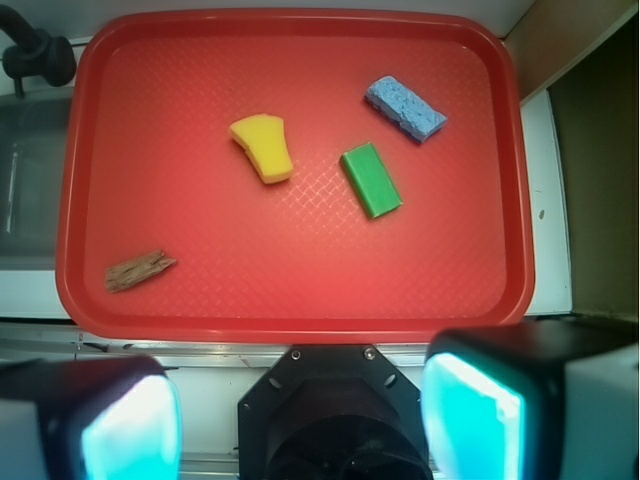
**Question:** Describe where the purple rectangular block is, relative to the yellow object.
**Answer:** There's no purple block; a green one is to its right.

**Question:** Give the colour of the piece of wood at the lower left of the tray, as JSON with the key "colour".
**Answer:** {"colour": "brown"}

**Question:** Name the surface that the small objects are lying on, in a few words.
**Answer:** a textured plastic tray

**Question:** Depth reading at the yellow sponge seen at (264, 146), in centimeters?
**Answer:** It's 29.0 centimetres away.

